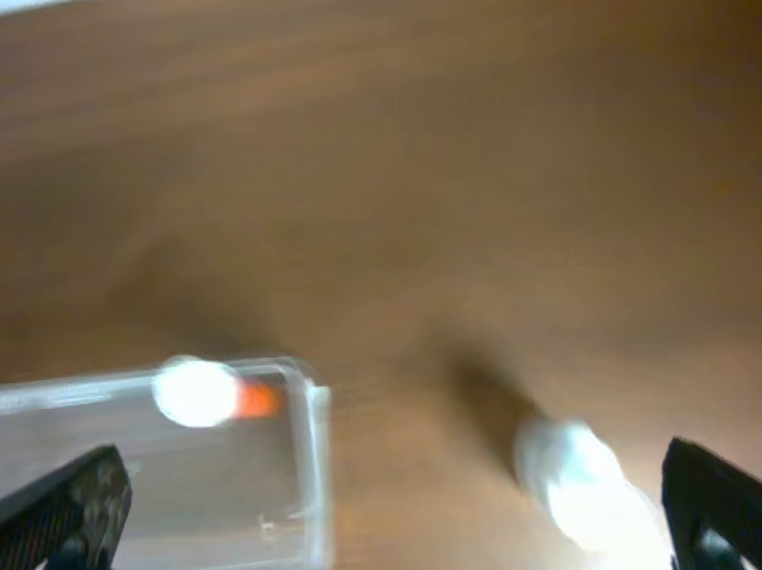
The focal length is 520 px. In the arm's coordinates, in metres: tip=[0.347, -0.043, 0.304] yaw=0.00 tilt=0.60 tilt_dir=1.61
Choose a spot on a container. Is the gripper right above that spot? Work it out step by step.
Container: at (229, 516)
Going straight down, the gripper lands at: (387, 399)
Offset right in the image: about -0.121 m
Offset up in the image: about -0.090 m
Image right, in the arm's axes = (cos(yaw), sin(yaw)) = (cos(0.00), sin(0.00)) = (1.000, 0.000)
Image up, in the arm's axes = (-sin(yaw), cos(yaw)) = (0.000, 1.000)
Move = offset right * image right + offset up * image up = -0.121 * (1.000, 0.000) + (-0.090) * (0.000, 1.000) = (-0.121, -0.090) m
Goal = tip + move = (0.347, -0.043) + (-0.121, -0.090) = (0.226, -0.133) m
Distance to move = sqrt((-0.121)^2 + (-0.090)^2) = 0.151 m
Lined up (within 0.02 m)? 0.151 >= 0.02, so no
